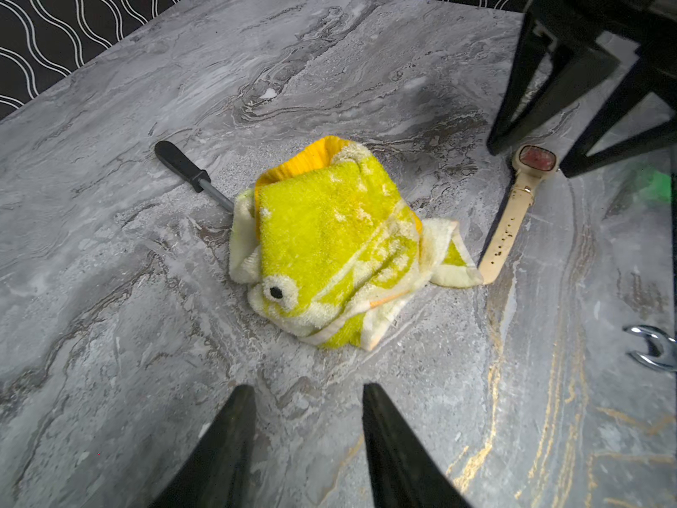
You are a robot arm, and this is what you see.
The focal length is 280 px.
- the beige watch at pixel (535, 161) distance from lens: 255 millimeters.
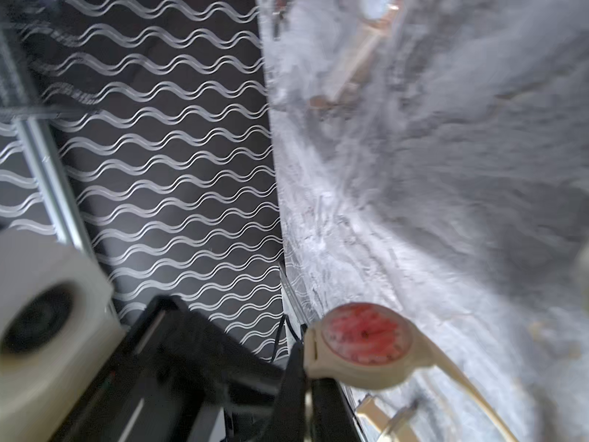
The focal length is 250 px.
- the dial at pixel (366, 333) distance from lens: 78 millimeters.
